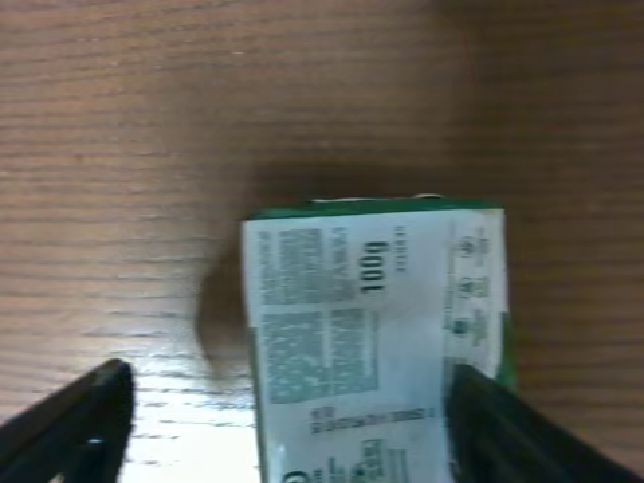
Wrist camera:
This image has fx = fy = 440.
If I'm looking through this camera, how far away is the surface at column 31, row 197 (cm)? 12.0 centimeters
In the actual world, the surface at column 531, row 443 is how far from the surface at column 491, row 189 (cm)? 7.0 centimeters
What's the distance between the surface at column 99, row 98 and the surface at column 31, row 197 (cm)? 3.5 centimeters
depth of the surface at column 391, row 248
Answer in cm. 8.4 centimeters
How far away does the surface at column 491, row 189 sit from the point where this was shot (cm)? 11.9 centimeters
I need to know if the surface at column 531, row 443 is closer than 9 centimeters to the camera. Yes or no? yes
